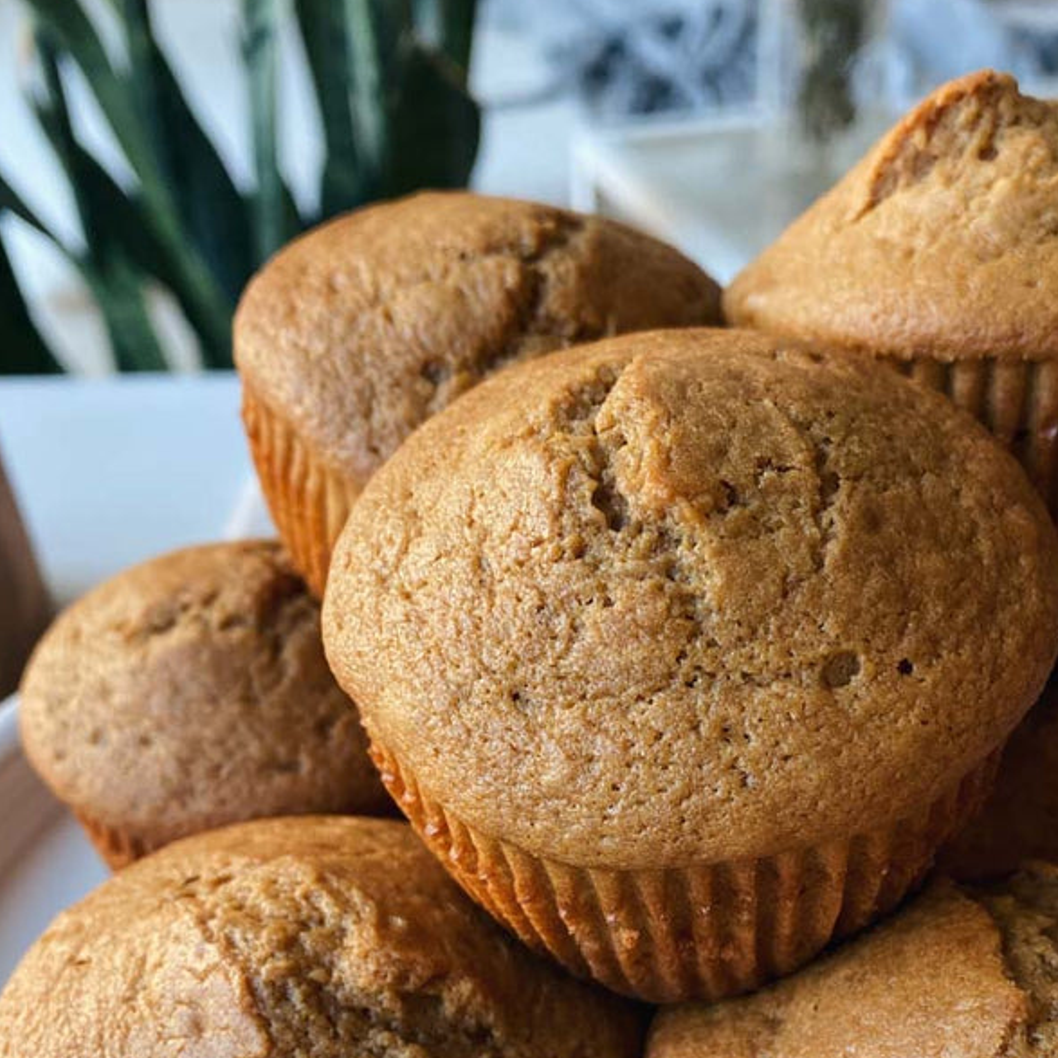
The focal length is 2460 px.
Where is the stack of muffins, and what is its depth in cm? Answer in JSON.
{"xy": [709, 840], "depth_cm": 24.9}
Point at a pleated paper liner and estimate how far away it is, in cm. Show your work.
Location: (689, 903)
Edge pixels: (462, 887), (927, 869)
Span in pixels = √((927 - 462)² + (887 - 869)²) = 465 px
Physical span ≈ 5.0 cm
Depth = focal length · physical span / span in pixels = 2460 · 5.0 / 465 = 26.5 cm
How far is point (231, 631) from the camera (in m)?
0.318
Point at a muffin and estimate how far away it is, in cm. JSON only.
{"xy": [694, 646], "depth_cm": 24.5}
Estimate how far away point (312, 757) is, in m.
0.312
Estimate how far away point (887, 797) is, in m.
0.250
